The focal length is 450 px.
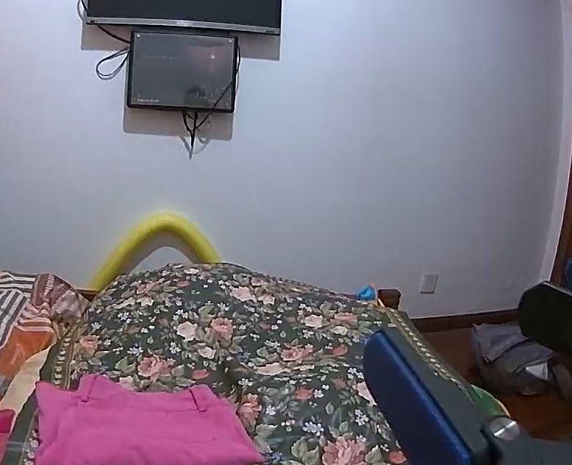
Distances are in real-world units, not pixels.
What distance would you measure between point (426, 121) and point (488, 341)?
3.196 ft

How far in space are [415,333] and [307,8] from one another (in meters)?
1.345

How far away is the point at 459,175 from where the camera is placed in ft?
6.757

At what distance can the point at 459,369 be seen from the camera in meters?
1.856

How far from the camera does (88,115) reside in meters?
1.538

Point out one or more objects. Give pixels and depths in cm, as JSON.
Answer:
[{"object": "grey bag", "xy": [507, 363], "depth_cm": 159.6}, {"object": "yellow foam tube", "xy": [162, 238], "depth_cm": 171.5}]

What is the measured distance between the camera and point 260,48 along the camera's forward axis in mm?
1654

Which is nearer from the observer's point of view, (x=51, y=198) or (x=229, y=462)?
(x=229, y=462)

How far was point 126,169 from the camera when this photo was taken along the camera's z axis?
5.346ft

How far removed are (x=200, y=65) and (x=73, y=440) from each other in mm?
1396

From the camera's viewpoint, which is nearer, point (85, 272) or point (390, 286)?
point (85, 272)

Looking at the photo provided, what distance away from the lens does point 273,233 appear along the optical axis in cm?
186.1

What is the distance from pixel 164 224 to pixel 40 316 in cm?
76.1

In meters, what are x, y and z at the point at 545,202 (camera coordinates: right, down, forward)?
(1.516, -0.138, 2.288)

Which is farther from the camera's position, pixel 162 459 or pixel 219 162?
pixel 219 162

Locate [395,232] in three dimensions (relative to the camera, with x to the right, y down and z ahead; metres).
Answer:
(0.506, 0.003, 2.030)

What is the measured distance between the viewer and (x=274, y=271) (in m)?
1.906

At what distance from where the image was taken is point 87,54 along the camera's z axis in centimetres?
147.9
